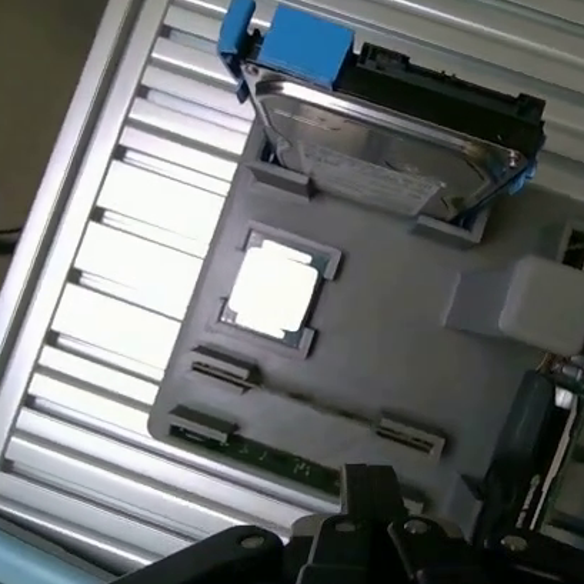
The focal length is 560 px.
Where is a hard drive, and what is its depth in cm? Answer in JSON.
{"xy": [391, 134], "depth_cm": 18.8}
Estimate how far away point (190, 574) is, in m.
0.090
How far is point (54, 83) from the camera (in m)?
1.223
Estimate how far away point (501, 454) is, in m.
0.282
